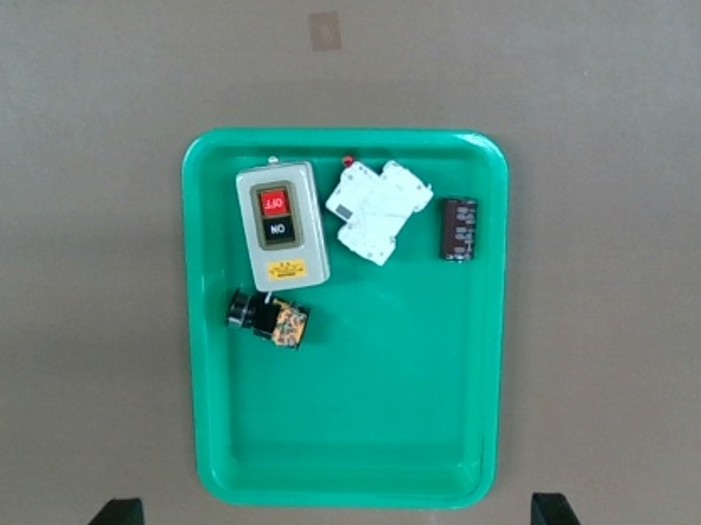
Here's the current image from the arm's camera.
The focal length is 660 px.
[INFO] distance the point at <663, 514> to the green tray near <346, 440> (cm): 30.7
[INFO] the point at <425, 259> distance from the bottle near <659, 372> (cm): No bottle visible.
